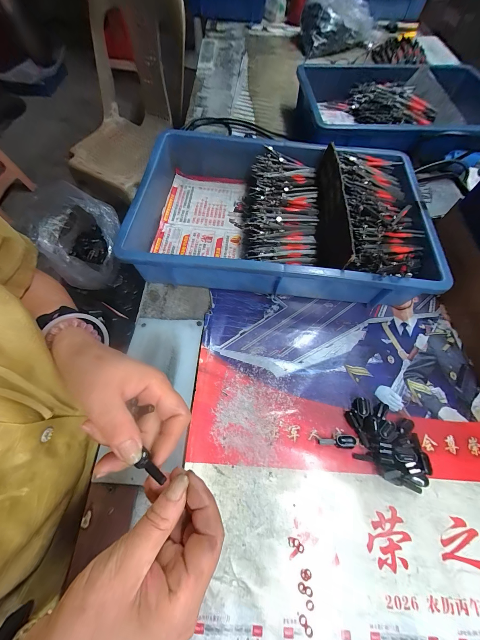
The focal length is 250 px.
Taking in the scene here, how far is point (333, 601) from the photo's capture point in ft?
0.774

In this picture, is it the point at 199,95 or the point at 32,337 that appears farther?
the point at 199,95

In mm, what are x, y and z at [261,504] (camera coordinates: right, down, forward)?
(24, 199, 266)

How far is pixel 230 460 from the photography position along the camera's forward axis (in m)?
0.283

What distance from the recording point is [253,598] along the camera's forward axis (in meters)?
0.235

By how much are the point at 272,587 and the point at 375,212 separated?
1.457 ft

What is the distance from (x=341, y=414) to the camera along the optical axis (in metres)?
0.311

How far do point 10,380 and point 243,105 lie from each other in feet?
2.545

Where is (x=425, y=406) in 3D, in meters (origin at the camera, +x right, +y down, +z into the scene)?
(0.242, 0.113, 0.320)

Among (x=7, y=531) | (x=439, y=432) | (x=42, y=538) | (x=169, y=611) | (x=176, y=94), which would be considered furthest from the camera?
(x=176, y=94)

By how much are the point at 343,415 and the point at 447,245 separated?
1.007 feet

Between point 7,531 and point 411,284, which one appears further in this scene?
point 411,284

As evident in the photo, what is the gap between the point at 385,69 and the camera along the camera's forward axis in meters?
0.604

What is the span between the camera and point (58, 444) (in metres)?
0.238

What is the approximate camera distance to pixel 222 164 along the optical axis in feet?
1.534

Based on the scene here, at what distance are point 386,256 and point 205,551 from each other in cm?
35.1

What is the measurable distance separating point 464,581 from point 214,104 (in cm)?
95.6

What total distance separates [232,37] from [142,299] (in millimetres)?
1103

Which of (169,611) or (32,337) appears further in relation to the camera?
(32,337)

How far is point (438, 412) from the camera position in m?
0.317

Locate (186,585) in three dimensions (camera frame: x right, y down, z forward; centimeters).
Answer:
(-3.1, 15.4, 14.3)

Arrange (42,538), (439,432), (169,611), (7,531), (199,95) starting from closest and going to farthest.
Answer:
(169,611) < (7,531) < (42,538) < (439,432) < (199,95)

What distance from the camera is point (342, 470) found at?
0.937ft
